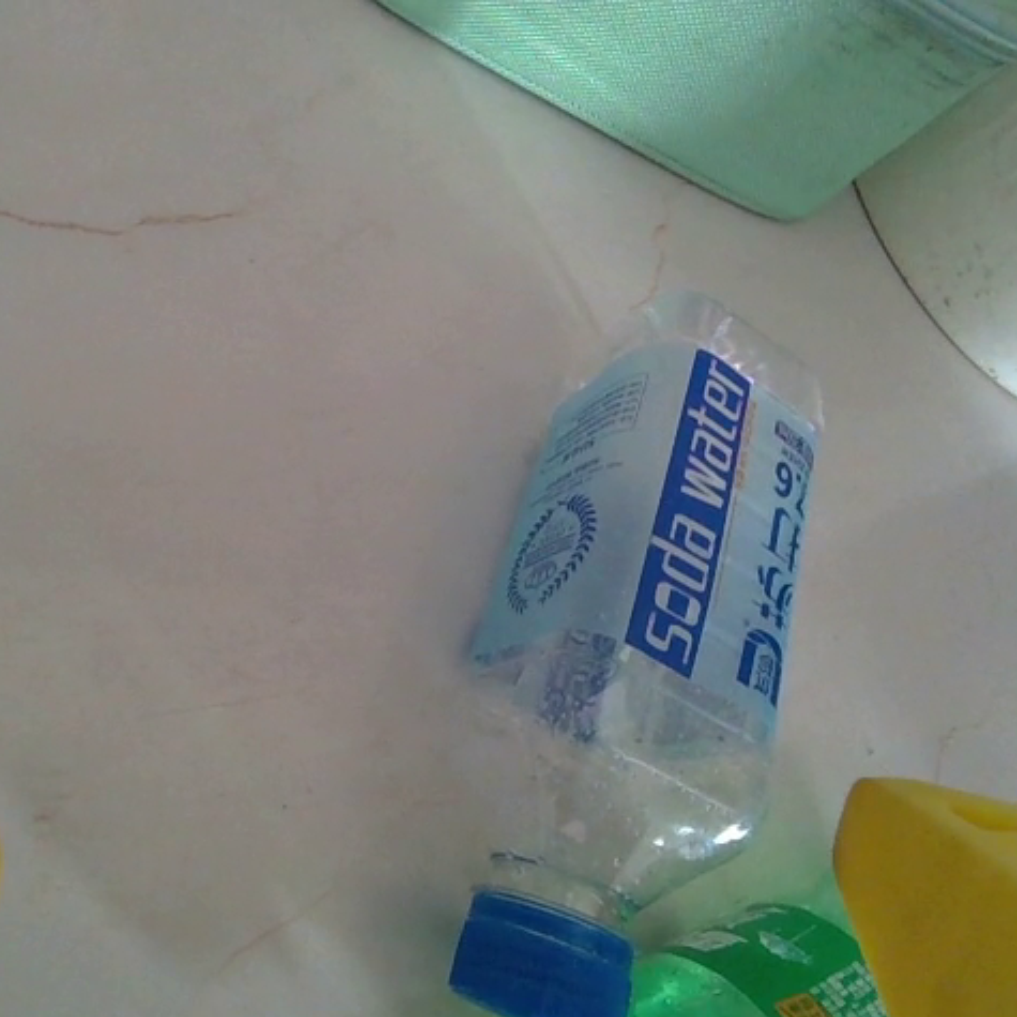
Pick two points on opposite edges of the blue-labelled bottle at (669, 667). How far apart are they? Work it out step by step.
True size ≈ 6.6 cm
Edge pixels: (473, 641), (785, 683)
Size in pixels = √((785 − 473)² + (683 − 641)²) = 315 px
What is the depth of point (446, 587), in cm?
20.7
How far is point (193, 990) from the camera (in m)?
0.156
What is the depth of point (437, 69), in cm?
26.6
